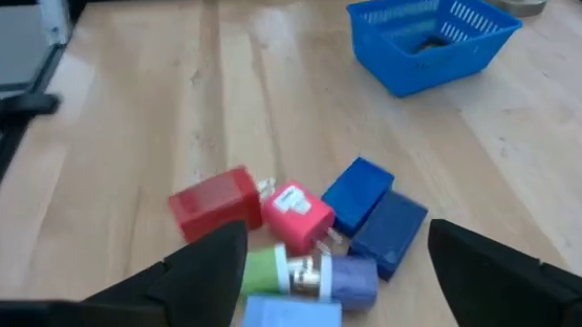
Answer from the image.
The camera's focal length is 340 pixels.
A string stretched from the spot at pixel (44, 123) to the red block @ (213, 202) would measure 22.8 cm.
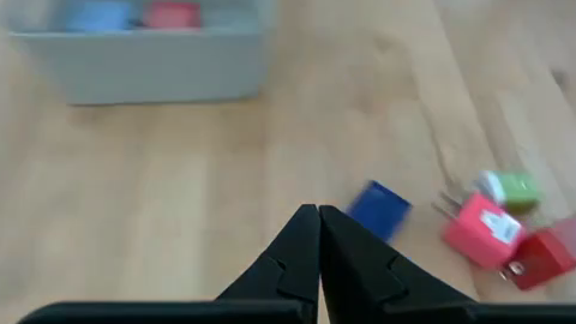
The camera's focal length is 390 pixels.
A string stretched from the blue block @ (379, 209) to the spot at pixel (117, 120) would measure 22.5 cm.
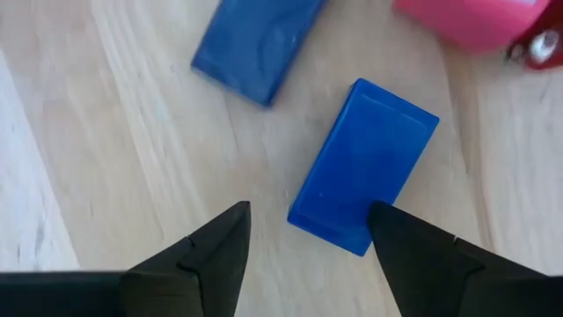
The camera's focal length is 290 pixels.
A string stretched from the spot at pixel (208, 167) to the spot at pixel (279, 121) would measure 3.2 cm.
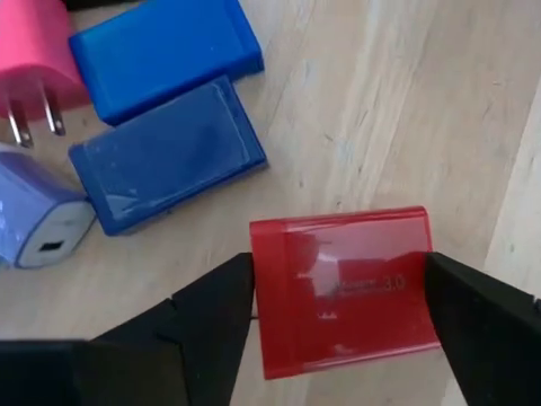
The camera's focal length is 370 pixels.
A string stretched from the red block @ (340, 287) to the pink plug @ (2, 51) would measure 11.4 cm.
